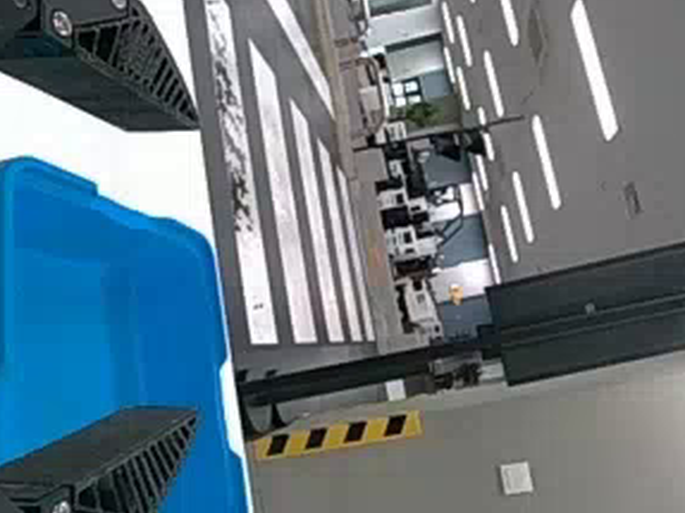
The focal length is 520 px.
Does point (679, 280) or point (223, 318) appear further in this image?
point (679, 280)

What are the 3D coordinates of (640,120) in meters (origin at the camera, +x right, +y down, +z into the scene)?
(2.245, -1.028, 3.726)

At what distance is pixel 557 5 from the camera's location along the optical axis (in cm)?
493.2

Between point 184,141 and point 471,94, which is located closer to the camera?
point 184,141

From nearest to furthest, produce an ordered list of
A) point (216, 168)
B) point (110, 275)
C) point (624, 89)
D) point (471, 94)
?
point (110, 275) → point (216, 168) → point (624, 89) → point (471, 94)

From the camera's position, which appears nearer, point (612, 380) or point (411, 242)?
point (612, 380)

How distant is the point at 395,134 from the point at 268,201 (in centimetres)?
412.2

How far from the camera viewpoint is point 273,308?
3.166 m

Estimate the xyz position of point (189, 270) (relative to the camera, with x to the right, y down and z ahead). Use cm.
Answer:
(-13.9, 1.3, 48.9)

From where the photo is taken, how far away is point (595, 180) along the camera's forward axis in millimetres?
4925

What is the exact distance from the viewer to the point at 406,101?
282.89 inches

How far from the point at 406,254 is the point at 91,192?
7118 millimetres

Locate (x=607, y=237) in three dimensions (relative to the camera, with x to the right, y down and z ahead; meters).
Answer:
(2.632, -0.192, 4.940)

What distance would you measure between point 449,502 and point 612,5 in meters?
3.727

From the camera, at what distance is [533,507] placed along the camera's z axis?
2.171 meters

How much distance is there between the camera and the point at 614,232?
4.719 m

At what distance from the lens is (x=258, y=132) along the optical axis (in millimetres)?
3591

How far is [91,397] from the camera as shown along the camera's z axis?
0.417 metres

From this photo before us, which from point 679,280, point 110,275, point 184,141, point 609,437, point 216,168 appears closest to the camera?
point 110,275

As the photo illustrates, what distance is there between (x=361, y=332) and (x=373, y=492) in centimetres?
357.8

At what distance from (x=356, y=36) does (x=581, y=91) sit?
11.386 ft

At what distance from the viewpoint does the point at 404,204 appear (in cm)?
730.8

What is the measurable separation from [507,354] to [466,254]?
19.472 ft
